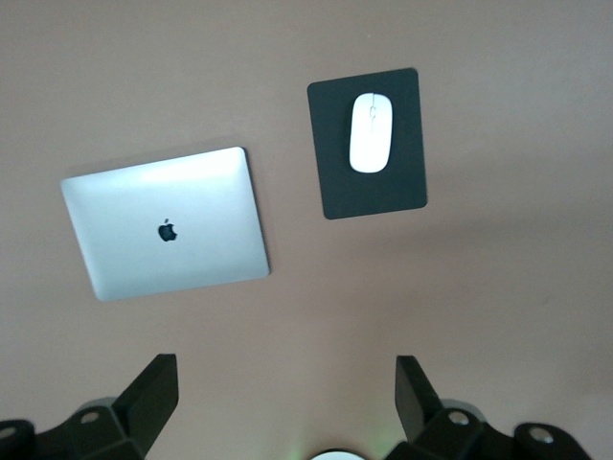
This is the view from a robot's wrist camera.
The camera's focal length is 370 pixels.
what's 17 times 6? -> 17 times 6 is 102.
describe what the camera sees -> A closed silver laptop and a white mouse on a dark mouse pad sit on a plain beige surface, with two black gripper fingers at the bottom edge.
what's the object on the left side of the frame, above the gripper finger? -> It's a closed silver laptop with a dark Apple logo on its lid.
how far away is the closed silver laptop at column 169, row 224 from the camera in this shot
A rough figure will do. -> Estimated at 60 cm.
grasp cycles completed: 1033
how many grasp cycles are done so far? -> 1033 cycles
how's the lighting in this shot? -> Soft and fairly dim
